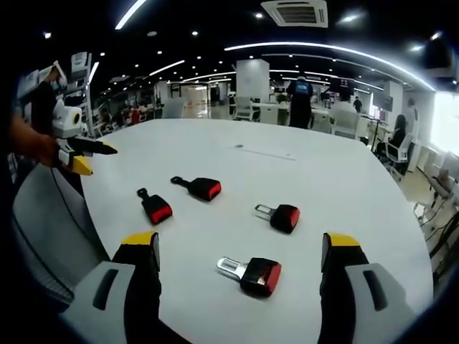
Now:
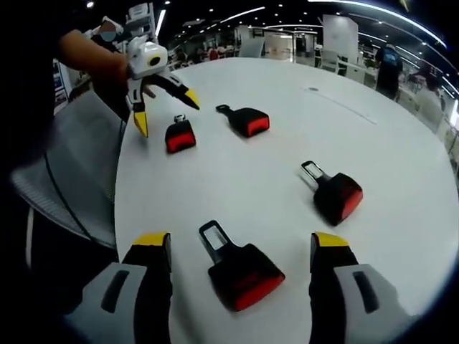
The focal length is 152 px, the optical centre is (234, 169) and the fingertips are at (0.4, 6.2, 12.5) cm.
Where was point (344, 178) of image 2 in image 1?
[284, 206]
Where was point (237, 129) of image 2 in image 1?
[198, 196]
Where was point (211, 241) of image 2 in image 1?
[228, 269]
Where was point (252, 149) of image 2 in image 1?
[215, 208]
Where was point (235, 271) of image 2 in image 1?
[255, 273]
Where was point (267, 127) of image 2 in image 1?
[220, 190]
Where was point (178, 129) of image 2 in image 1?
[154, 204]
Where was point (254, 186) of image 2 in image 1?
[231, 230]
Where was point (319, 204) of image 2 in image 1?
[275, 226]
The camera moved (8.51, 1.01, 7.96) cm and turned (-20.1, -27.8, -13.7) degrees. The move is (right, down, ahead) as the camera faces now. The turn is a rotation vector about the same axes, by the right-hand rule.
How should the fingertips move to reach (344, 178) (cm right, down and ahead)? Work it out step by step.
In image 1: (284, 206)
Lens distortion: too large to triangulate
Estimated depth: about 13.8 cm
Right of the camera: about 12.4 cm
Down from the camera: about 1.0 cm
From the fingertips = (right, down, depth) - fingertips = (12.4, 1.0, 13.8) - (0.4, 6.2, 12.5) = (12.0, -5.2, 1.3) cm
Is that point where the fingertips would close? no
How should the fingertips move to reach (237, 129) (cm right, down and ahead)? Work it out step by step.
In image 1: (198, 196)
Lens distortion: small
Without the rotation = (198, 196) rotated by (20.1, 27.8, 13.7) degrees = (274, 141)
Disparity in x = 274 - 237 = 37 px
Pixels from centre = 274 - 234 = 40 px
Depth = (focal length * move right - pixels from centre * move ahead) / disparity = (152 * 8.51 - 40 * 7.96) / 37 = (1293.52 - 318.4) / 37 = 975.12 / 37 = 26.4 cm
Right of the camera: about 0.5 cm
Down from the camera: about -7.1 cm
From the fingertips = (right, down, depth) - fingertips = (0.5, -7.1, 26.4) - (0.4, 6.2, 12.5) = (0.1, -13.3, 13.9) cm
Is that point where the fingertips would close? no
